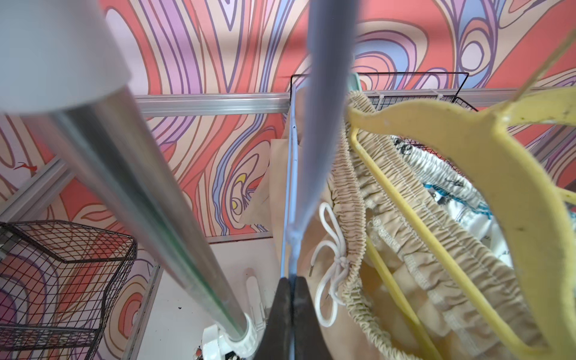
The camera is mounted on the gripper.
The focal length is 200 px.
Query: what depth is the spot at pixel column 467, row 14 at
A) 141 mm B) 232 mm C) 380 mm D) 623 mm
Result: C) 380 mm
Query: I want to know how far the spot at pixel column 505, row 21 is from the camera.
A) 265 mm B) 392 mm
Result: B) 392 mm
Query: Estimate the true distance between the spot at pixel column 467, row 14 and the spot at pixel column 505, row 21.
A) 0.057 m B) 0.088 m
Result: B) 0.088 m
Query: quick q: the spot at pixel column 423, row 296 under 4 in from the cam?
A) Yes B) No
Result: B) No
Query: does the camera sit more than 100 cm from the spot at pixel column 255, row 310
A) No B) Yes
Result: A) No
